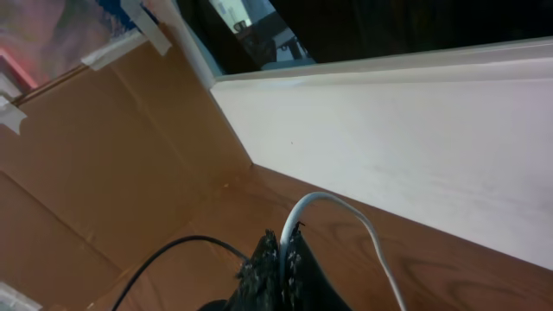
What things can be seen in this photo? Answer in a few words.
Cables, a brown panel, a brown surface, a white wall, tape and a dark gripper
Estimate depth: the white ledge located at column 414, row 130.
about 0.482 m
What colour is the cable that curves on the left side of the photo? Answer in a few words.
Black
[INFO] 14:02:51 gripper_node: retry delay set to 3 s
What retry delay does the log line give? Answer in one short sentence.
The retry delay is 3 s.
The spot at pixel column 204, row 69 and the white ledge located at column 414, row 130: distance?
about 0.779 m
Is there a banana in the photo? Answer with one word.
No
